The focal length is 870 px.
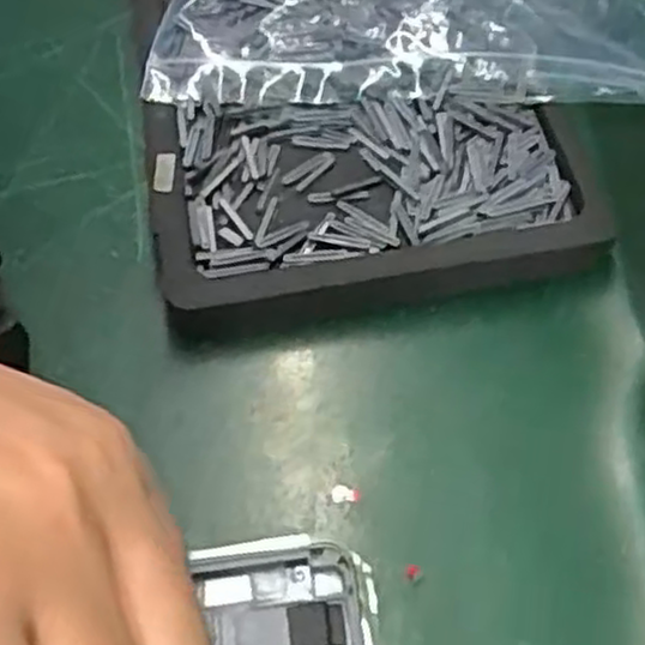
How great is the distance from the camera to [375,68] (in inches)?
12.56

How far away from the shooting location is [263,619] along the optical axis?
0.234 metres

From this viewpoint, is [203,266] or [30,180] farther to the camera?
[30,180]

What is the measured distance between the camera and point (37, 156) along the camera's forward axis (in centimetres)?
33.4

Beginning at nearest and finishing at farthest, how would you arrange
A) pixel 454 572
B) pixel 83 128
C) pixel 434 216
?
pixel 454 572 → pixel 434 216 → pixel 83 128

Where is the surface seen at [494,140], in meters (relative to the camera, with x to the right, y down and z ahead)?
(0.064, -0.067, 0.314)

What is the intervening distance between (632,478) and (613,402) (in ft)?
0.081

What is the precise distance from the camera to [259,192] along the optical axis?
30.8 centimetres

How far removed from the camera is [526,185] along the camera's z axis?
306 millimetres

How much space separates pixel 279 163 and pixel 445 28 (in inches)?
3.30

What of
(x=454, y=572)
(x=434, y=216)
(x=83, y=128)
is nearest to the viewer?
(x=454, y=572)

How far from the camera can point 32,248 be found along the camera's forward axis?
311mm

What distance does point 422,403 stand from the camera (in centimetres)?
28.7

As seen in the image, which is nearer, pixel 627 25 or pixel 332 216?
pixel 332 216

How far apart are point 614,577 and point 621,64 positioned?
0.605ft

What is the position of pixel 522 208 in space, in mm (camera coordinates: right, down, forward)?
(70, -41, 302)

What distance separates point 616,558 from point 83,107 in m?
0.250

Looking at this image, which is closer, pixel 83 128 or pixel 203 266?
pixel 203 266

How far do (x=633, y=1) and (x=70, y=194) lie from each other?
9.82 inches

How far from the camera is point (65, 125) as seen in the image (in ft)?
1.117

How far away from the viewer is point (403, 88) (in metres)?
0.320

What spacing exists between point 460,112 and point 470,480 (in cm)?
13.2

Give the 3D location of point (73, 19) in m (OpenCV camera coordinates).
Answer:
(-0.107, -0.129, 0.360)
